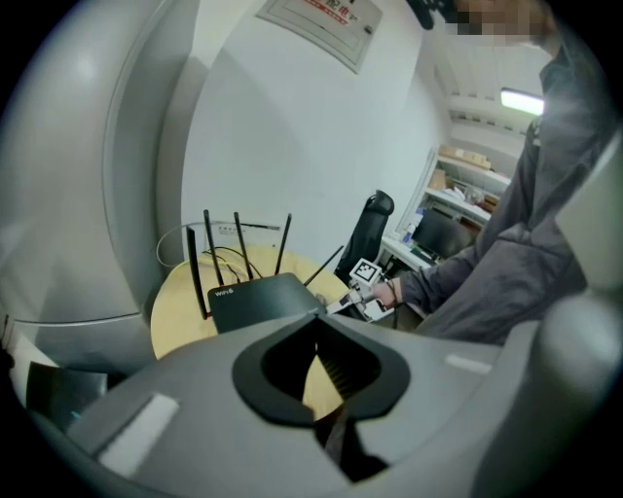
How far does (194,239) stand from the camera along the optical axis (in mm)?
191

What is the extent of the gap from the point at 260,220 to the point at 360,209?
578mm

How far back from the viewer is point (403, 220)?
1618mm

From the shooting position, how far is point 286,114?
414 mm

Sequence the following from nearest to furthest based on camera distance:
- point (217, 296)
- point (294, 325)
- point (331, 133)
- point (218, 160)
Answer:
point (294, 325), point (217, 296), point (218, 160), point (331, 133)

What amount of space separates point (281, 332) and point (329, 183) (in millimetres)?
679

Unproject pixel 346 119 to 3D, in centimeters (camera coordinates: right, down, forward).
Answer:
(14.3, -55.7, 51.2)

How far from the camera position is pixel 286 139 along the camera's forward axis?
46.7 centimetres

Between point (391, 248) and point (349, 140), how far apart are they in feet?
3.560

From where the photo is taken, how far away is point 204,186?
41.9 cm

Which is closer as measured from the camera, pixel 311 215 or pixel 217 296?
pixel 217 296

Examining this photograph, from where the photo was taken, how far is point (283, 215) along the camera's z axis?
630mm

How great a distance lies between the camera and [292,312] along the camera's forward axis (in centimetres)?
32.4

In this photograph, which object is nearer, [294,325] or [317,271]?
[294,325]

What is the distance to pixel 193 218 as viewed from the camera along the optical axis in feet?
1.472

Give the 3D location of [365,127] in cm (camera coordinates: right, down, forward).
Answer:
(25.2, -57.6, 57.2)

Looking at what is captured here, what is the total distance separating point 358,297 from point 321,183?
50.7 centimetres

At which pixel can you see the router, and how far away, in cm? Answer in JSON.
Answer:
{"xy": [264, 296], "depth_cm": 33.9}
